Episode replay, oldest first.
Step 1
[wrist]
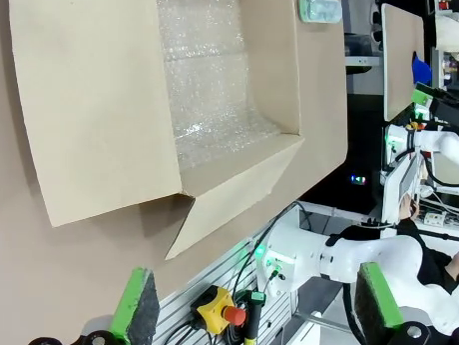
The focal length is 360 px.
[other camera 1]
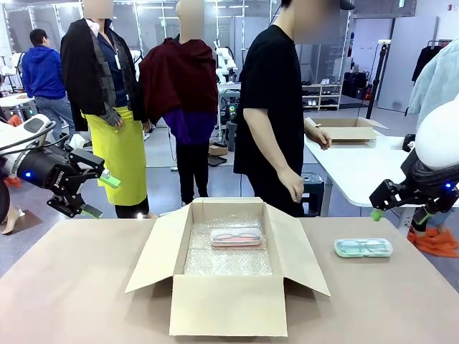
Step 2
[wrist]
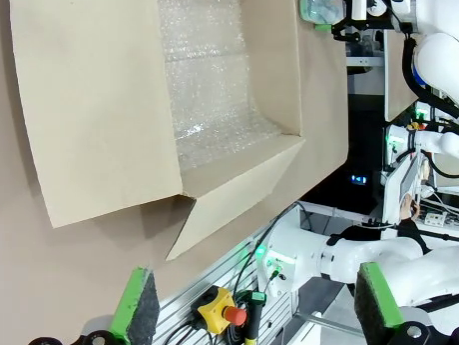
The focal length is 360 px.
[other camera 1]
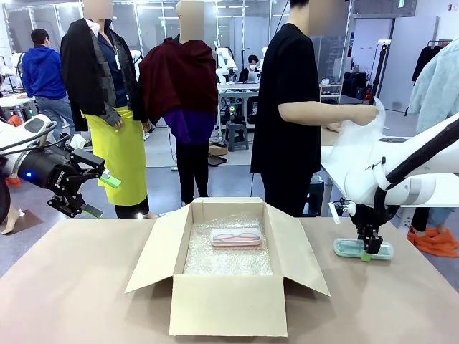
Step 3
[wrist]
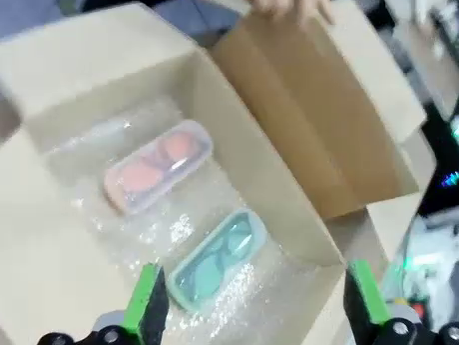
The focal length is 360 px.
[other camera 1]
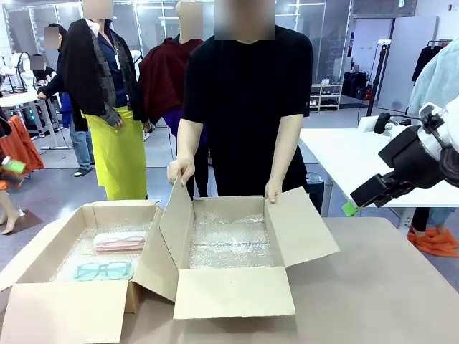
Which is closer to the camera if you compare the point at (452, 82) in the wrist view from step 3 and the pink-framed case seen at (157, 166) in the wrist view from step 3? The pink-framed case seen at (157, 166) in the wrist view from step 3.
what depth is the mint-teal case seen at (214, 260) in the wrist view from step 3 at 43.5 cm.
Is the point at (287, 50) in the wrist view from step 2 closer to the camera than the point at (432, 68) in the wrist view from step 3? Yes.
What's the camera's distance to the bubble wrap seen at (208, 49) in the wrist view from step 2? 48.0 cm.
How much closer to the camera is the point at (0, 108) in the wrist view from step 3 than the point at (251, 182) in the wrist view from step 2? 10.0 cm.
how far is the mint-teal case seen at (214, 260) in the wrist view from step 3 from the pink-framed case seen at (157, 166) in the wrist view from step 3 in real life 13.6 cm.
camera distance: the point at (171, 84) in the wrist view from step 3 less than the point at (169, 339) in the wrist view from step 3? No.
